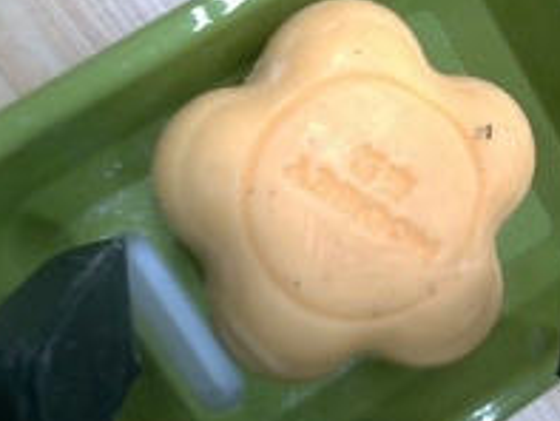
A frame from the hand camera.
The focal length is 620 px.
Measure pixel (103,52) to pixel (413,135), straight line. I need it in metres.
They're about 0.051 metres apart.
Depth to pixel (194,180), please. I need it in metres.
It's roughly 0.083 metres from the lens.
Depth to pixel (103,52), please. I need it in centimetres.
Approximately 9.9 centimetres.
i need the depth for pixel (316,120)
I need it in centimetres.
7.6 centimetres from the camera.
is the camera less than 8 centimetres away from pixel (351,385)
no
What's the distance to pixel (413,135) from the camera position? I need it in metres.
The camera is 0.076 metres from pixel (413,135).
